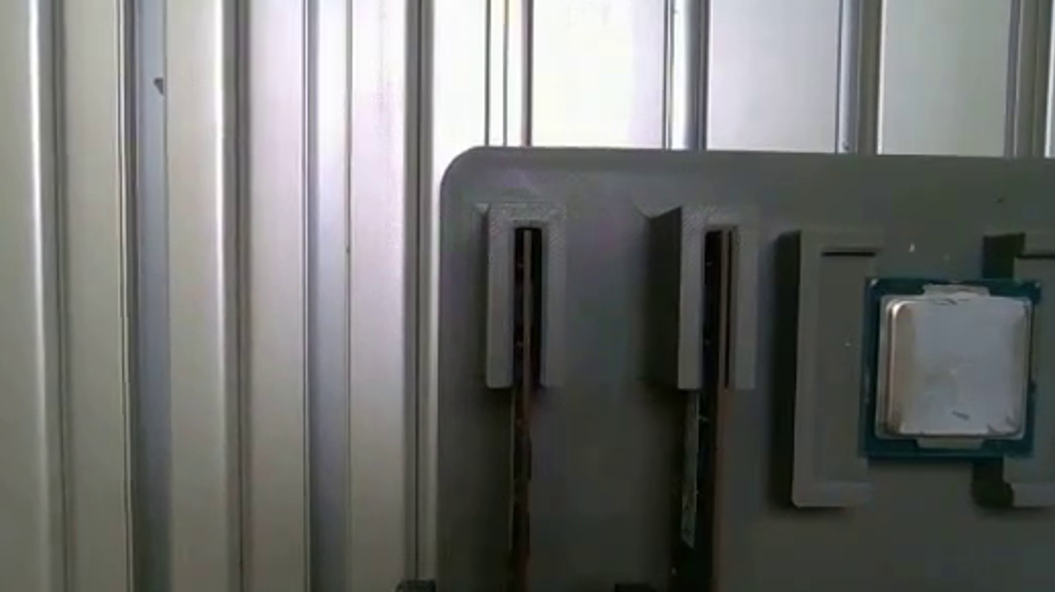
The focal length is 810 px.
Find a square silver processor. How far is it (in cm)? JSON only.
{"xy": [954, 340], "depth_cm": 16.3}
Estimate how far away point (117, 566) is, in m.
0.178
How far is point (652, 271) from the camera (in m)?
0.171
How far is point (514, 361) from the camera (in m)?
0.157
